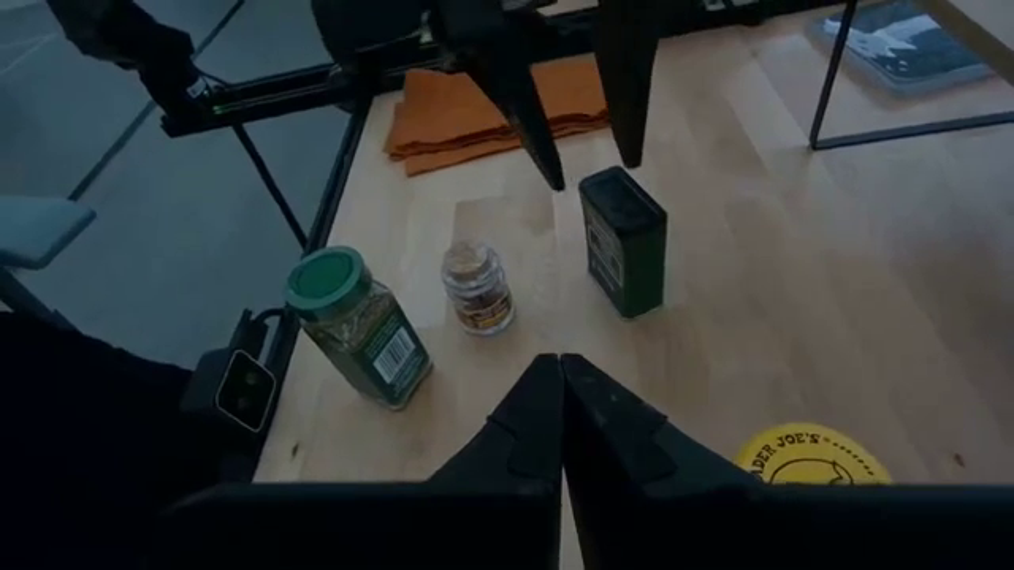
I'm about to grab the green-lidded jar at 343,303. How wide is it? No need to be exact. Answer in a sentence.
I'd put it at 2 in.
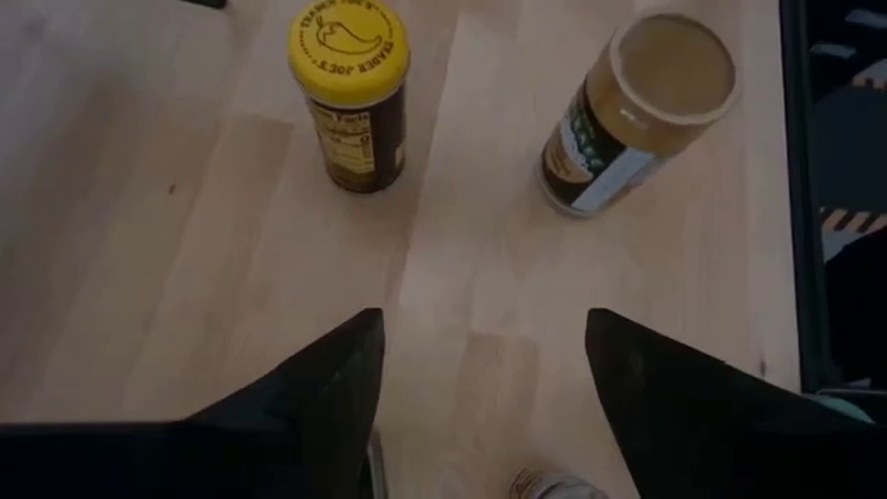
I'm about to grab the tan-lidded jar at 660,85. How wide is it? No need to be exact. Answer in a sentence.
I'd put it at 2 in.
